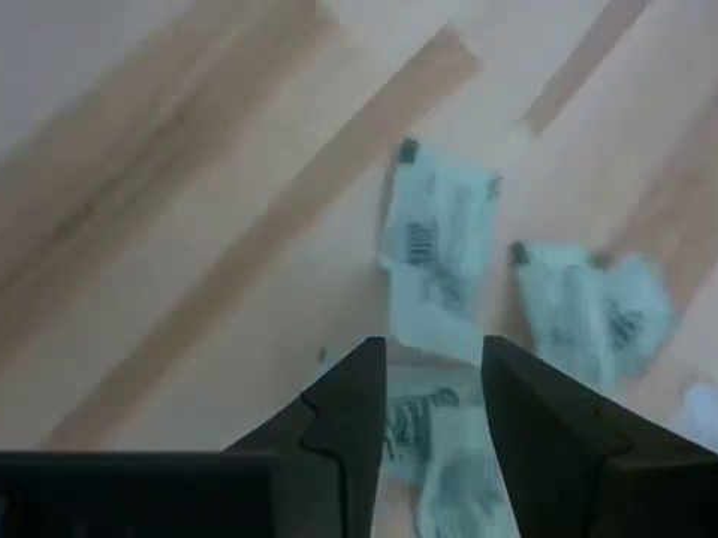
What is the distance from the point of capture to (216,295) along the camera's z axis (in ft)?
0.387

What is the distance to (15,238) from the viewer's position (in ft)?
0.342

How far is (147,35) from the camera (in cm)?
11.2

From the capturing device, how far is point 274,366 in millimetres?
123

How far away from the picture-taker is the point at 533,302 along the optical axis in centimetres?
14.2

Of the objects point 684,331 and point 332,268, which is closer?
point 332,268

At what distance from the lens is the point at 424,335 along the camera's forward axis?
12.9 cm

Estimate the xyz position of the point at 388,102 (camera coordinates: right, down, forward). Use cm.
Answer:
(0.8, -4.6, 13.2)

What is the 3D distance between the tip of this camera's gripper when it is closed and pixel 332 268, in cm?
3.6

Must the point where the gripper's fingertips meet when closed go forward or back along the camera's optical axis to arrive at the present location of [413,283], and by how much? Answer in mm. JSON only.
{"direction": "forward", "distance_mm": 22}

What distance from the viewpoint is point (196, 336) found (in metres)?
0.116

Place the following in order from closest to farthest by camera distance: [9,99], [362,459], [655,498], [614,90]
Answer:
[655,498], [362,459], [9,99], [614,90]

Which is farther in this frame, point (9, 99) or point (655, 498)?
point (9, 99)

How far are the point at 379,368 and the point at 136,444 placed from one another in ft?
0.206

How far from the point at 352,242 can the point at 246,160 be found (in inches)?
1.32

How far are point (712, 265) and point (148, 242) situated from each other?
197 millimetres

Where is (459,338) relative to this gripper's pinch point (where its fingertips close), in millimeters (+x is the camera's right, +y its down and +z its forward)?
(11, 1, 26)

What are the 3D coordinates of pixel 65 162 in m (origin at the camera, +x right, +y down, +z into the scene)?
(-0.063, -0.023, 0.107)

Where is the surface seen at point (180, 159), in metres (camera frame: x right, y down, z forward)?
(-0.041, -0.025, 0.115)

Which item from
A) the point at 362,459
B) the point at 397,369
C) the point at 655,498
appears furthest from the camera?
the point at 397,369

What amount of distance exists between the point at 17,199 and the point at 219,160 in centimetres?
4.1

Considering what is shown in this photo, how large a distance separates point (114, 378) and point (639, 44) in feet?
0.635

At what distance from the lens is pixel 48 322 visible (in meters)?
0.106

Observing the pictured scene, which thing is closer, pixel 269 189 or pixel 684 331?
pixel 269 189

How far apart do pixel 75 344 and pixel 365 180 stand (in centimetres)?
7.8

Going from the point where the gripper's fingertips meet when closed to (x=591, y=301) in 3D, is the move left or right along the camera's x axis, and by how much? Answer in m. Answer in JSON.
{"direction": "right", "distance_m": 0.056}

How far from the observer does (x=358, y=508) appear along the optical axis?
70 mm
